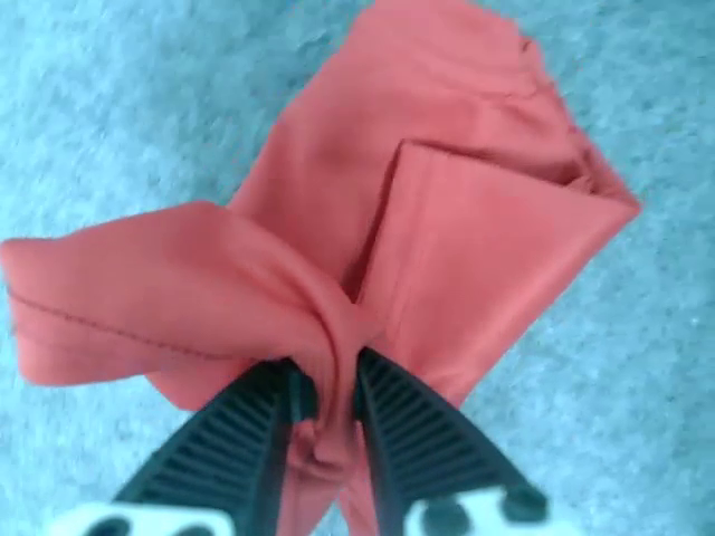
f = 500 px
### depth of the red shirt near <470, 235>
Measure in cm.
17.1 cm.

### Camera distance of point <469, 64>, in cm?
16.5 cm.

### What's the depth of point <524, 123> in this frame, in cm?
16.8 cm.

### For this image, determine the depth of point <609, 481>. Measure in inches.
8.5 in.

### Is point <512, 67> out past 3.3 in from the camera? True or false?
True.

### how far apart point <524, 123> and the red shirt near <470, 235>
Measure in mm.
41 mm.

